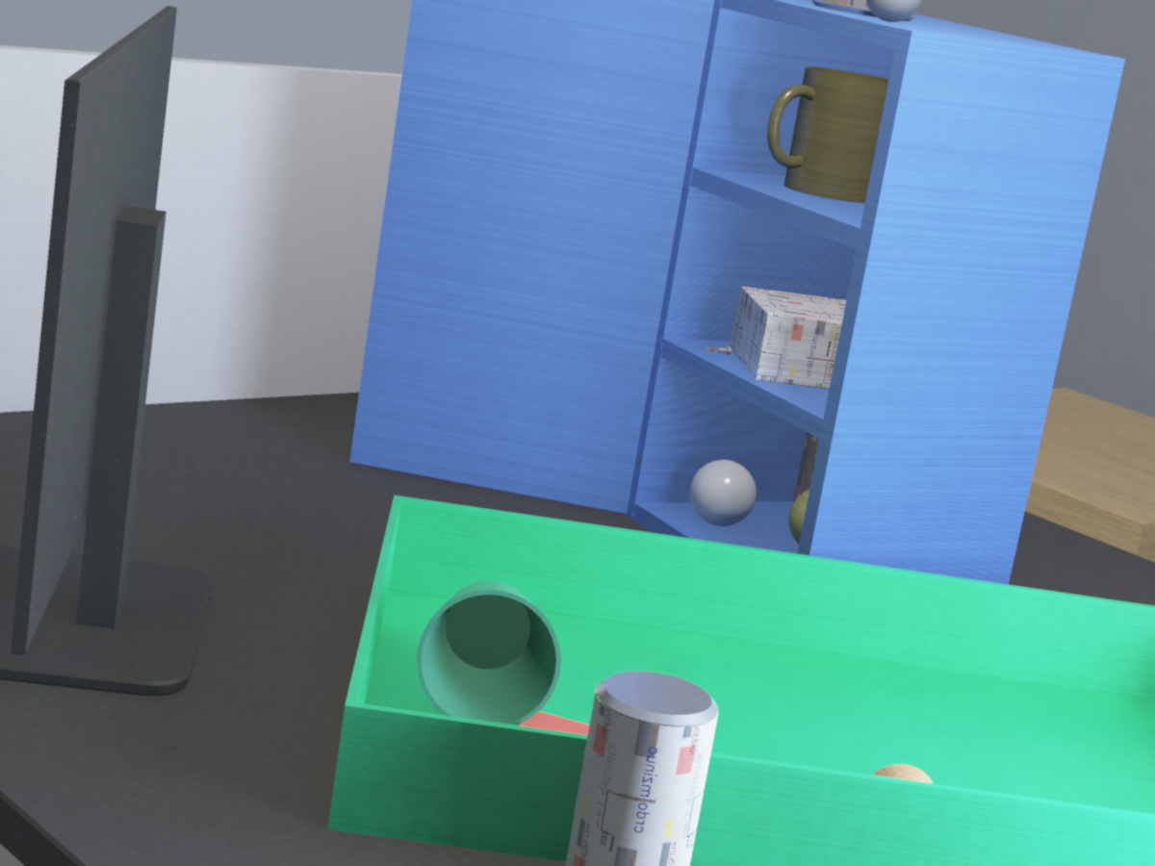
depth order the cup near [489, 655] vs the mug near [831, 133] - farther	the mug
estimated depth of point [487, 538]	1.5 m
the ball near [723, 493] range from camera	1.8 m
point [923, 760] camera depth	1.4 m
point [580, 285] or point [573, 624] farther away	point [580, 285]
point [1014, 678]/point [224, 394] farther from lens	point [224, 394]
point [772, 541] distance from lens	1.8 m
